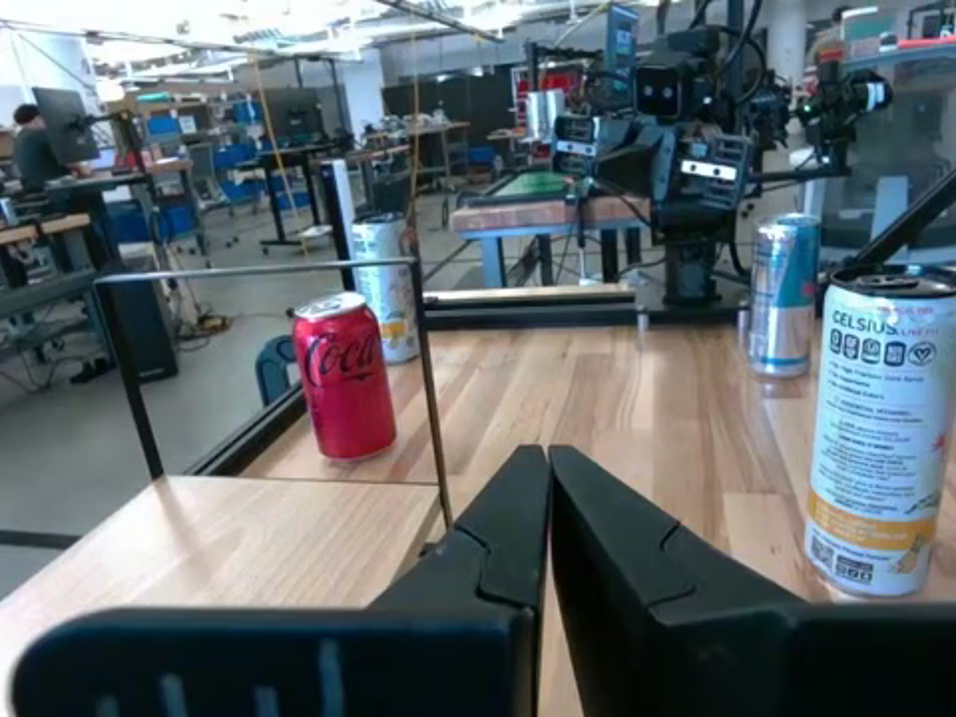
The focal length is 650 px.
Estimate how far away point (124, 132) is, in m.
4.118
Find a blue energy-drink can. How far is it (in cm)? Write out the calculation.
Position in the image: (785, 257)
Endpoints: (778, 376), (788, 213)
Size in pixels = sqrt((788 - 778)**2 + (376 - 213)**2) = 163 px
Actual size ~ 14.2 cm
Depth = focal length * actual size / size in pixels = 650 * 14.2 / 163 = 56.6 cm
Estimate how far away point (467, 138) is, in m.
4.697
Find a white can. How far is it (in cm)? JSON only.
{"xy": [899, 307], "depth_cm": 26.4}
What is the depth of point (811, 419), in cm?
49.5
